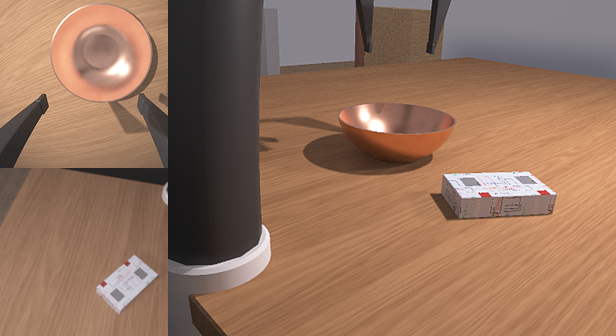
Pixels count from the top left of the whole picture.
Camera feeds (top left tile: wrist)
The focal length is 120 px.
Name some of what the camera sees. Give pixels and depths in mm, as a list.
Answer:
- bowl (101, 52): 232 mm

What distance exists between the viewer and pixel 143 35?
16.8 centimetres

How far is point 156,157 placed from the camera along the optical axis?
37.5 cm

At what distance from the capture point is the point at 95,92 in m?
0.231

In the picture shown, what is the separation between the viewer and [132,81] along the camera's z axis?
210mm

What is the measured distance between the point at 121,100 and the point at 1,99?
0.356 m

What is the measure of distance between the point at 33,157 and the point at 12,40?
474 millimetres

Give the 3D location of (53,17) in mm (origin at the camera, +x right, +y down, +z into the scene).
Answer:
(-67, -134, 216)

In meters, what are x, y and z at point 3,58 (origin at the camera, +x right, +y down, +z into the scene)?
(-0.215, -0.065, 0.264)

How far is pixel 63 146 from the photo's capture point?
0.372 meters

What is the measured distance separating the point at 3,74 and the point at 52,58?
0.195m

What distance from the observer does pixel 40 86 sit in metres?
0.284

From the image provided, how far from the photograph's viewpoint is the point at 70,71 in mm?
231

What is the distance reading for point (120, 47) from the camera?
221mm
